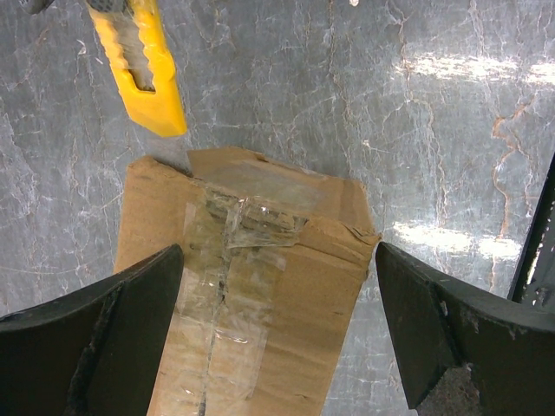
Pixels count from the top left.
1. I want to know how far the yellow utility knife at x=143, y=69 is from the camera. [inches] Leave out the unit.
4.5
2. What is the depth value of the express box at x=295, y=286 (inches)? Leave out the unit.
5.6
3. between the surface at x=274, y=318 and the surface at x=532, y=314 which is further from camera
surface at x=274, y=318
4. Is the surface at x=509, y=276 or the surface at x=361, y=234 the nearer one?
surface at x=361, y=234
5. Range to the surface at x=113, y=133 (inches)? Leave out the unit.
11.7
